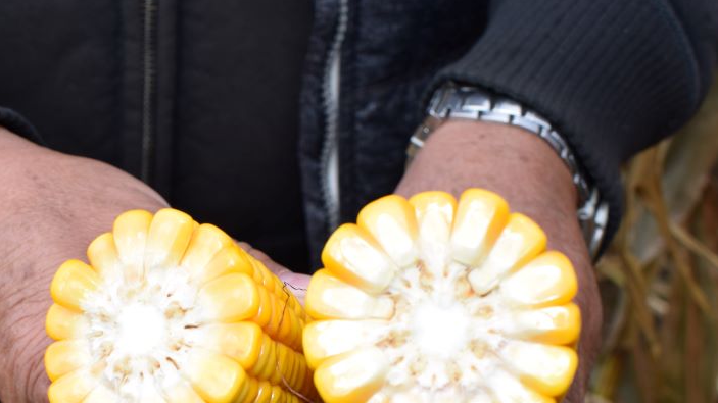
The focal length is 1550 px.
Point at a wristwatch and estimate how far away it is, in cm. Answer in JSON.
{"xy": [526, 119], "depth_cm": 37.5}
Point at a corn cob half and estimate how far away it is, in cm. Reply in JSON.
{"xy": [441, 333], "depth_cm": 29.2}
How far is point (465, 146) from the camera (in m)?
0.368
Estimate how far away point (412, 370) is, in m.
0.294
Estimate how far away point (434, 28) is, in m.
0.410
